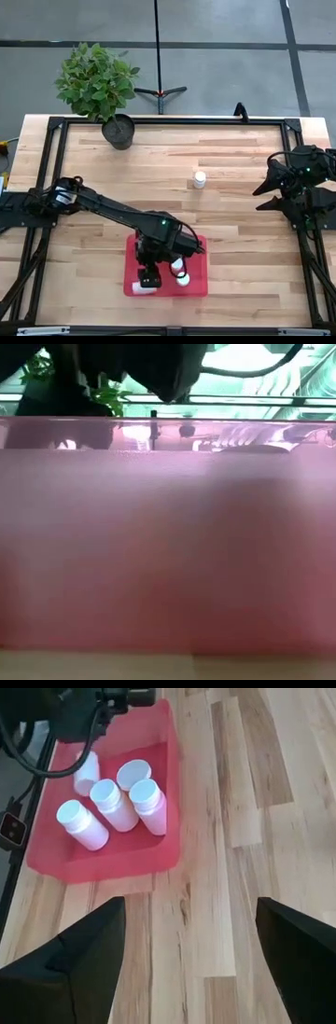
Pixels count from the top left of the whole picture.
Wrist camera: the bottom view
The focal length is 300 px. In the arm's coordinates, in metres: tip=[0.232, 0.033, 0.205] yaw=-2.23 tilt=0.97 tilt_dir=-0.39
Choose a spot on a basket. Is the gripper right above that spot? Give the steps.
Basket: at (143, 841)
Spot straight below the gripper: (262, 991)
Offset right in the image ≈ -0.124 m
Offset up in the image ≈ 0.193 m
Image right, in the arm's axes = (cos(yaw), sin(yaw)) = (cos(-2.23), sin(-2.23)) = (-0.612, -0.790)
Image up, in the arm's axes = (-sin(yaw), cos(yaw)) = (0.790, -0.612)
Move = offset right × image right + offset up × image up = -0.124 × (-0.612, -0.790) + 0.193 × (0.790, -0.612) = (0.228, -0.020) m
Goal = tip + move = (0.232, 0.033) + (0.228, -0.020) = (0.460, 0.013) m
Length of the move = √(0.228² + (-0.020)²) = 0.229 m
Lined up (within 0.02 m)? 0.229 ≥ 0.02, so no
